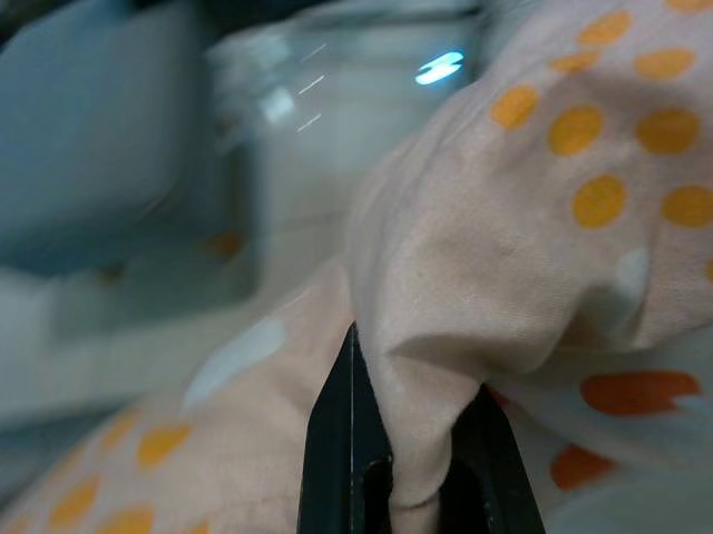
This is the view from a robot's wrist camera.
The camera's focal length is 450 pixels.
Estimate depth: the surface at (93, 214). Around 79.6 centimetres
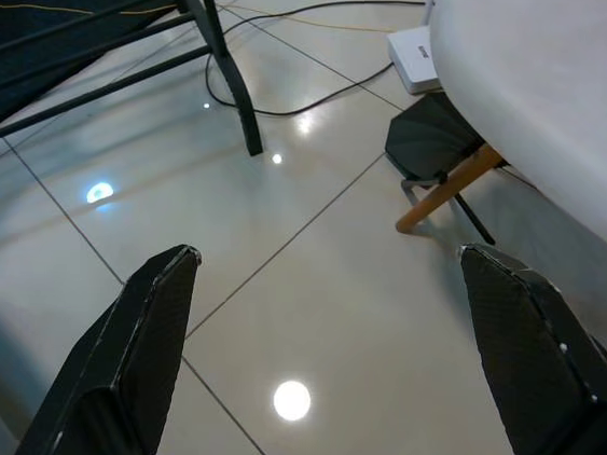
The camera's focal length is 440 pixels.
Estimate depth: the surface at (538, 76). Around 36.5 centimetres
